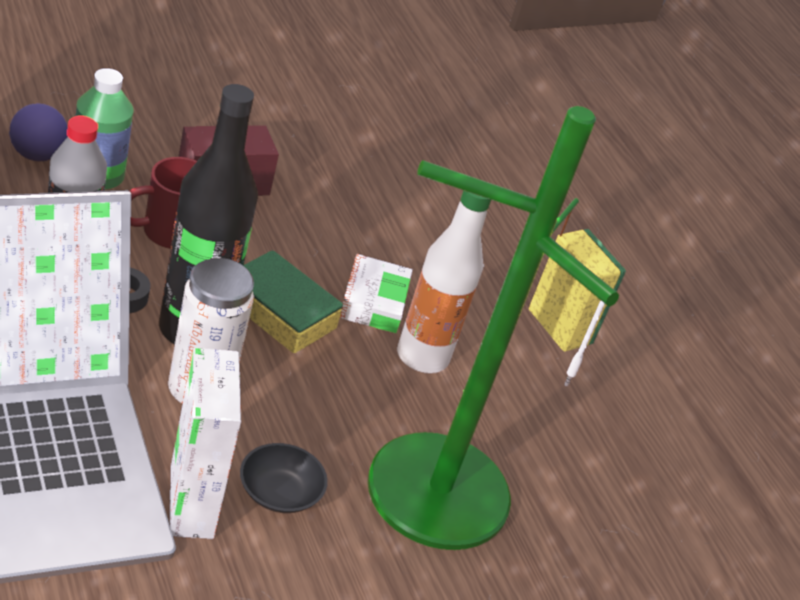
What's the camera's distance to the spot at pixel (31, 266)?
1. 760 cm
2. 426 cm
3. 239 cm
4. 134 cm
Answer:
4
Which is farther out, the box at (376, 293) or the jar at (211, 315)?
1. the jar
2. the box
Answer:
2
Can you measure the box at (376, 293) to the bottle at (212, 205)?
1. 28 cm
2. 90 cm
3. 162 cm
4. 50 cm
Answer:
1
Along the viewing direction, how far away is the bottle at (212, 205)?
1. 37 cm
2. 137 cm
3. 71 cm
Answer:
2
